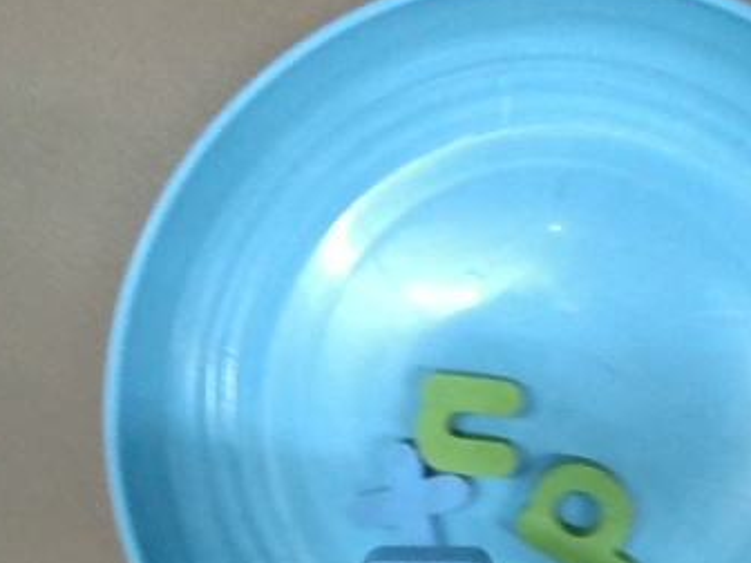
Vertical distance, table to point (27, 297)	0cm
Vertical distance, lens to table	21cm
